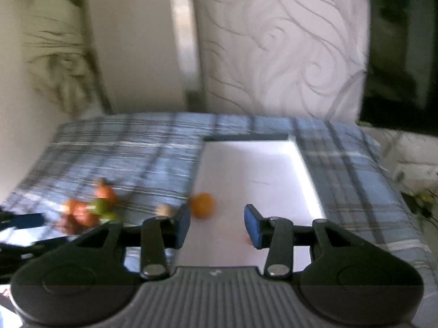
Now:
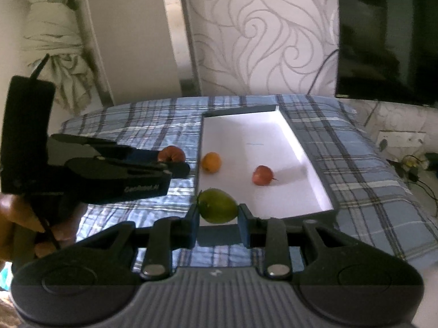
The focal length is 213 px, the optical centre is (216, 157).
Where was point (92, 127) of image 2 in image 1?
[87, 135]
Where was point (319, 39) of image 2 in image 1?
[344, 57]
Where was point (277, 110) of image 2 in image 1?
[289, 139]
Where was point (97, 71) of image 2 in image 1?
[98, 73]
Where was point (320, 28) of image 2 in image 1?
[346, 45]
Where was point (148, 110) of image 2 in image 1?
[146, 124]
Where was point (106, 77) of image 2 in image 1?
[107, 81]
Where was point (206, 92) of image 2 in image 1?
[213, 108]
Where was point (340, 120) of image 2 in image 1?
[362, 155]
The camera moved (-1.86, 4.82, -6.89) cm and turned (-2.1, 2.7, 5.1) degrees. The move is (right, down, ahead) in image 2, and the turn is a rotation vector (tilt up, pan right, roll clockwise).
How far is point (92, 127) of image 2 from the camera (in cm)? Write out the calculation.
Match in image 1: (87, 135)
Lens distortion: too large to triangulate
Depth ≈ 58.2 cm
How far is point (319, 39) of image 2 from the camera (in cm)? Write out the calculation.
Match in image 1: (344, 57)
Lens distortion: too large to triangulate
Depth ≈ 55.5 cm
